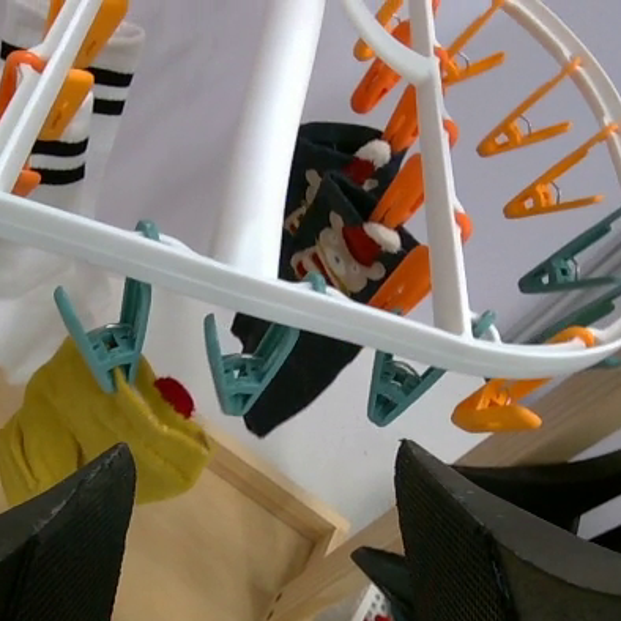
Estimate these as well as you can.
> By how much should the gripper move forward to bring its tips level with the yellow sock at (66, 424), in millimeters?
83 mm in the pointing direction.
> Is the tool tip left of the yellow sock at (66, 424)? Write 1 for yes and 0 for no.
0
